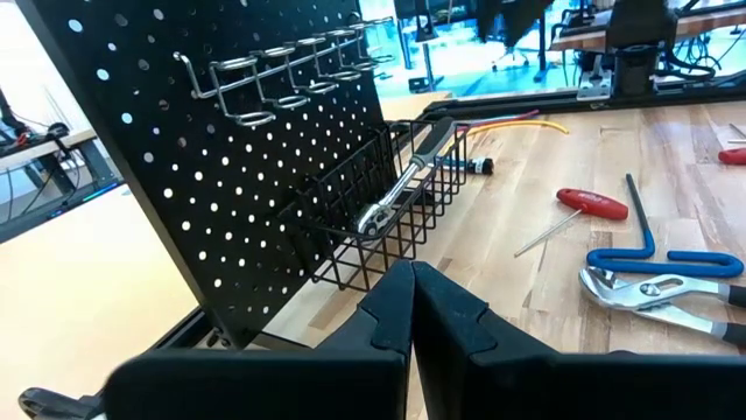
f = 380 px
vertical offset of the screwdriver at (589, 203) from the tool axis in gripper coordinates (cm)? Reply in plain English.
For the arm to point straight at the screwdriver at (589, 203), its up/down shift in gripper coordinates is 7.7 cm down.
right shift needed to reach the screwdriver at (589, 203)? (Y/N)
Y
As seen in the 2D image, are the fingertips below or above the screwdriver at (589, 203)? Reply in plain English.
In the 2D image, the fingertips are below the screwdriver at (589, 203).
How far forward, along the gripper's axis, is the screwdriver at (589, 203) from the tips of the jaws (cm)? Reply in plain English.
Looks like 30.9 cm.
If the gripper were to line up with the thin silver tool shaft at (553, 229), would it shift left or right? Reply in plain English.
Should be right.
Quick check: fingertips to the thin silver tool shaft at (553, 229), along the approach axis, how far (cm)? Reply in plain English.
The thin silver tool shaft at (553, 229) is 29.7 cm ahead.
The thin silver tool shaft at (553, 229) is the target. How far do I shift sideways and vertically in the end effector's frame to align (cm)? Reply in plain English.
To center the thin silver tool shaft at (553, 229) on the tool axis, the gripper moves 18.7 cm to the right and 10.4 cm down.
